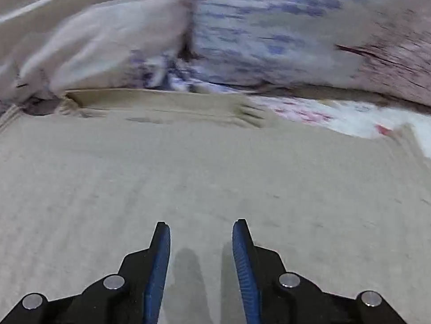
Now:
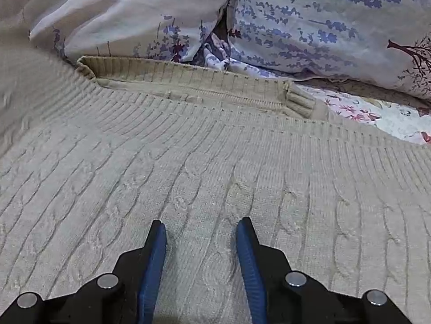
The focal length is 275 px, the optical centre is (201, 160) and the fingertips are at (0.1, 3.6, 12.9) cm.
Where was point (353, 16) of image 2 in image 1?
[298, 27]
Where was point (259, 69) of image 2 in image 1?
[220, 86]
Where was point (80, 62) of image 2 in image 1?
[65, 96]
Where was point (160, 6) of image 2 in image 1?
[127, 41]
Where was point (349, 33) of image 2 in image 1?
[296, 43]
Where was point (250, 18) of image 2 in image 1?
[206, 42]
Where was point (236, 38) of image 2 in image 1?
[197, 60]
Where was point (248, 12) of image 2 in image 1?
[204, 36]
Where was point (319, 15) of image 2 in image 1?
[266, 31]
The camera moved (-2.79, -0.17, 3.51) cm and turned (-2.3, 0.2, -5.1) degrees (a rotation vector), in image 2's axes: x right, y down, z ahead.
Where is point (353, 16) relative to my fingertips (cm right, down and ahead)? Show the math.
Same point in image 1: (298, 27)
Lens distortion: too large to triangulate
Depth ≈ 17.9 cm
Right of the camera ≈ 12.6 cm
Down from the camera ≈ -11.8 cm
From the fingertips = (right, down, depth) − fingertips = (12.6, -11.8, 17.9) − (0.1, 3.6, 12.9) = (12.5, -15.4, 5.0) cm
Between the fingers? no
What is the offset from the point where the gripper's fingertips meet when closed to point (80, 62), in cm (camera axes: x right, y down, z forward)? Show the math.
Same point in image 1: (65, 96)
Lens distortion: too large to triangulate
Depth ≈ 22.4 cm
Right of the camera ≈ -11.1 cm
Down from the camera ≈ -8.9 cm
From the fingertips = (right, down, depth) − fingertips = (-11.1, -8.9, 22.4) − (0.1, 3.6, 12.9) = (-11.2, -12.5, 9.5) cm
Between the fingers? no
